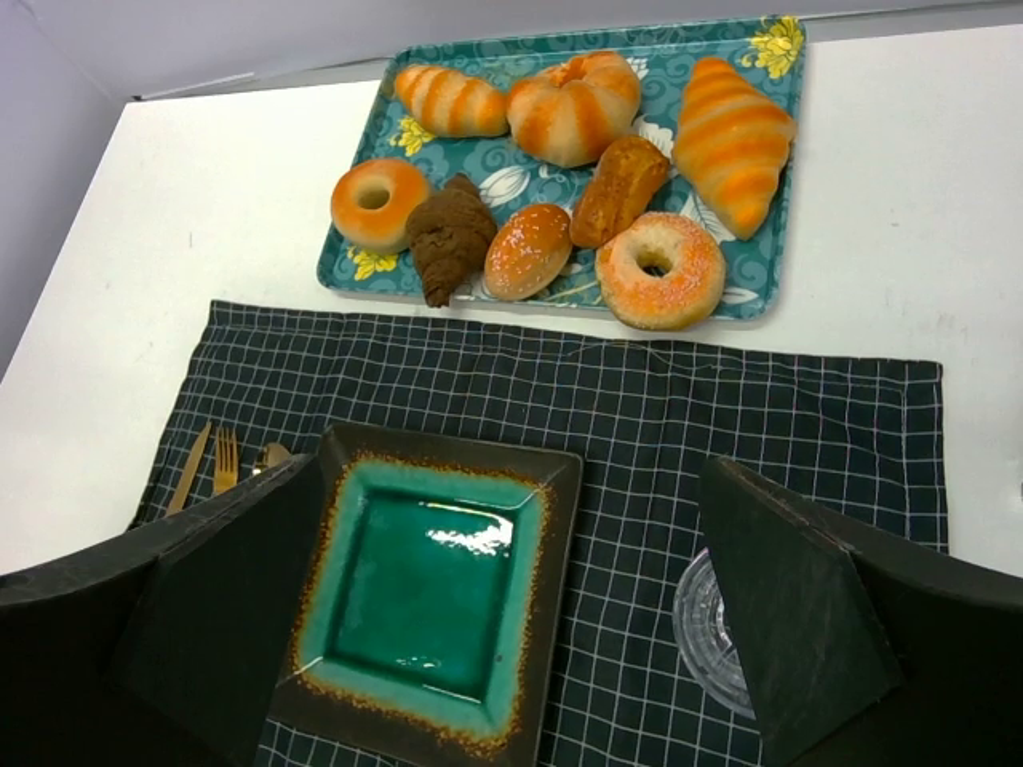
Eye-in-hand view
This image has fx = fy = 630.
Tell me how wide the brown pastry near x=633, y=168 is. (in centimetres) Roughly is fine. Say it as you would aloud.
Four centimetres.
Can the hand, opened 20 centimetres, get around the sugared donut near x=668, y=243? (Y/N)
Y.
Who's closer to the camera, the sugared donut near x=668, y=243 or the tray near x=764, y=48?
The sugared donut.
